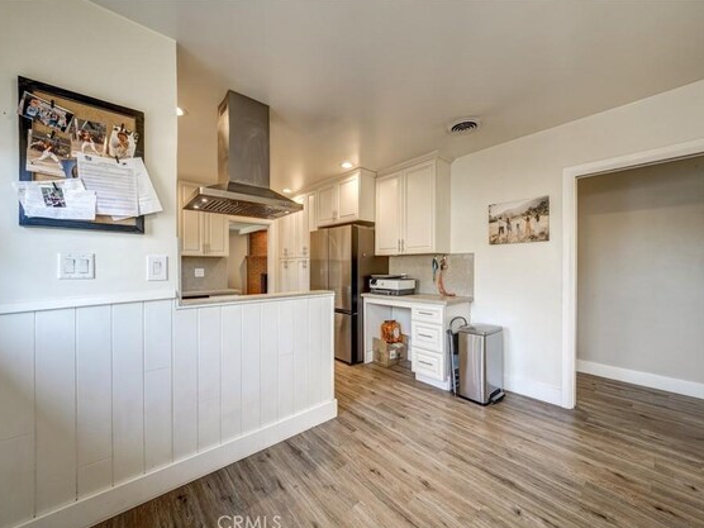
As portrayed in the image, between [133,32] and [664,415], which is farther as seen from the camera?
[664,415]

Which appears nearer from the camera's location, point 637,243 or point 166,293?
point 166,293

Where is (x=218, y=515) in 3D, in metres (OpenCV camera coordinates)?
(-0.64, 1.20, 1.40)

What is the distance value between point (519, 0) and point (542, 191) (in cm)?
169

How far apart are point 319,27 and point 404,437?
99.8 inches

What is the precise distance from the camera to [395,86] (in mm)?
1972

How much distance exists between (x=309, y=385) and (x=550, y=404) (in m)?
2.08

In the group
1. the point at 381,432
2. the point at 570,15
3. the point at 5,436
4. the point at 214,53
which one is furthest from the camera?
the point at 381,432

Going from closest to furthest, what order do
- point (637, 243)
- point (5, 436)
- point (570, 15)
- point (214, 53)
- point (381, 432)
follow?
1. point (5, 436)
2. point (570, 15)
3. point (214, 53)
4. point (381, 432)
5. point (637, 243)

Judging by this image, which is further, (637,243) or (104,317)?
(637,243)

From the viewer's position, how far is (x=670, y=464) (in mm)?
1770

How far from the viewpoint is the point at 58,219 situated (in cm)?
124

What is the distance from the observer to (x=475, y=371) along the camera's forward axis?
2584 millimetres

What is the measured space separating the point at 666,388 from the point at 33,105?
16.1 ft

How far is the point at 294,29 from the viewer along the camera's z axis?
4.93 feet

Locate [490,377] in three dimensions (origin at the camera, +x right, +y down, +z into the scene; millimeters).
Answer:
(1229, 1010, 2606)

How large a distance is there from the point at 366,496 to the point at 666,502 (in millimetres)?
1517

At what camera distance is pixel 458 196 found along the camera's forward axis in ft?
10.6

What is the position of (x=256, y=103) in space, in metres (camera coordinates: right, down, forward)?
(-0.70, -1.18, 2.16)

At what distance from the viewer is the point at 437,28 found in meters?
1.49

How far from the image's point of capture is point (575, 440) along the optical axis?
2022mm

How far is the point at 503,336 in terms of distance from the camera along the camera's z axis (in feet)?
9.37

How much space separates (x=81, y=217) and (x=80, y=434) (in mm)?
968
